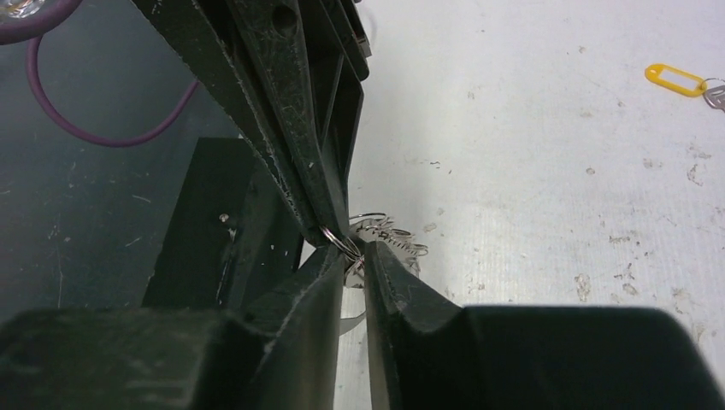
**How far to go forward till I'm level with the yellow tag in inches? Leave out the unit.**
9.0

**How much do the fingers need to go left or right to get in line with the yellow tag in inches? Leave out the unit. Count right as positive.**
11.2

